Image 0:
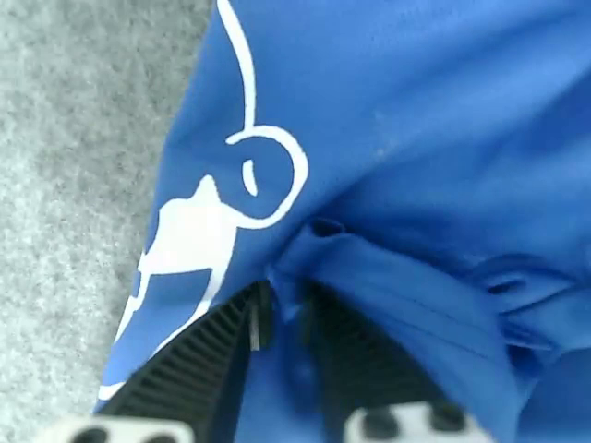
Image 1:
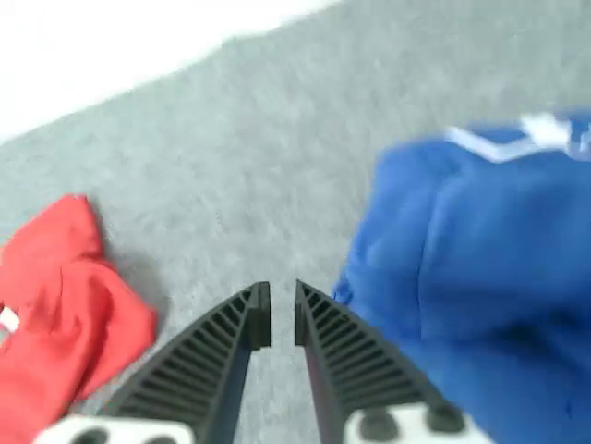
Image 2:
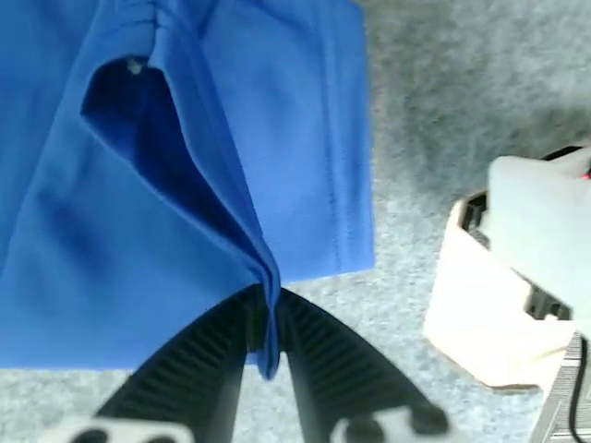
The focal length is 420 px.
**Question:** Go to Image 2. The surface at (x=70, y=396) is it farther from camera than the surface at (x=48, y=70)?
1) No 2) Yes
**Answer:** 2

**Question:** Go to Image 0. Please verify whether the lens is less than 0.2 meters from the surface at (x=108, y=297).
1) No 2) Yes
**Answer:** 2

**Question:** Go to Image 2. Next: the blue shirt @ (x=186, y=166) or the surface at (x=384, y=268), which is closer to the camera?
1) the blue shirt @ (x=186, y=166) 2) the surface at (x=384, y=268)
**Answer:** 1

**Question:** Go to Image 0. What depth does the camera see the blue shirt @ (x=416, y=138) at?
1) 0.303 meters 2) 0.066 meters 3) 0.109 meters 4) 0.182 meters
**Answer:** 3

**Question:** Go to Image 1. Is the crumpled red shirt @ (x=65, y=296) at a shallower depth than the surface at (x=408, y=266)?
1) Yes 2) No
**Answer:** 2

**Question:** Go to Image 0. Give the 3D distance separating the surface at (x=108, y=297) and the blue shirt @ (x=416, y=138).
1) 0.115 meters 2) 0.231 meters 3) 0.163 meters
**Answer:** 1

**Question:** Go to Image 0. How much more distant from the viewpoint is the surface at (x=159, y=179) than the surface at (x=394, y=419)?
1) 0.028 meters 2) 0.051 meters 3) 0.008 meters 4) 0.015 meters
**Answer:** 2

